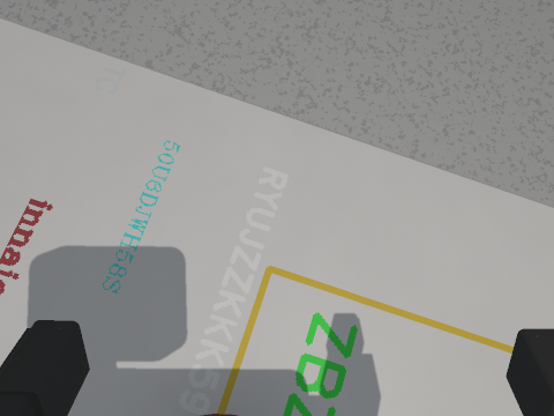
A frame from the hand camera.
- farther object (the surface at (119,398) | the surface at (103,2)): surface at (103,2)
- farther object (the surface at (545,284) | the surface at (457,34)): surface at (457,34)
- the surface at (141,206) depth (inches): 10.8
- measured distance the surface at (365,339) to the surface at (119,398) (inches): 4.8
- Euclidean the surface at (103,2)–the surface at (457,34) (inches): 29.5
